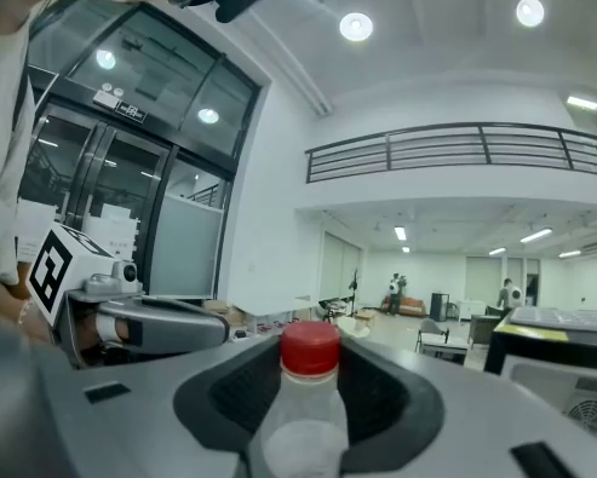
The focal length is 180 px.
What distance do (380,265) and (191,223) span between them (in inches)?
253.15

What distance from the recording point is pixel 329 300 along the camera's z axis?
4.927m

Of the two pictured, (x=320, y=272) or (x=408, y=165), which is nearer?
(x=408, y=165)

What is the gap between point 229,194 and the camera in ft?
8.585

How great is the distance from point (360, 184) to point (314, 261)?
1998 mm

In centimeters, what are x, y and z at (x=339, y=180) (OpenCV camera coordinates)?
(67.2, -97.0, 290.5)

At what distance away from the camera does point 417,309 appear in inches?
218.82

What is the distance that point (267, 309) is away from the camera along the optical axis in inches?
82.90

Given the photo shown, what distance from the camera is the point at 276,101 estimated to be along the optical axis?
291.4cm

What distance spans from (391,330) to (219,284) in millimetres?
4571

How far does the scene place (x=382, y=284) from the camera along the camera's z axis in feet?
21.145

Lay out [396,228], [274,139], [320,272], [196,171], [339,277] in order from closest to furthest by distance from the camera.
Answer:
[196,171], [274,139], [396,228], [320,272], [339,277]

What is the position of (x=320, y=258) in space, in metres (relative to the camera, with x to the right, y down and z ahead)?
(0.503, 0.449, 4.161)

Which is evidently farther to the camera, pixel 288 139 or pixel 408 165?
pixel 288 139

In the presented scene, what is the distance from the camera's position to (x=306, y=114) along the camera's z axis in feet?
11.979

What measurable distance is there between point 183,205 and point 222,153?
3.034 ft

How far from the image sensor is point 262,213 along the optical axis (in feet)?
9.083

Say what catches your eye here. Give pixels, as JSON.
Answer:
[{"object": "red-capped bottle", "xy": [308, 422]}]
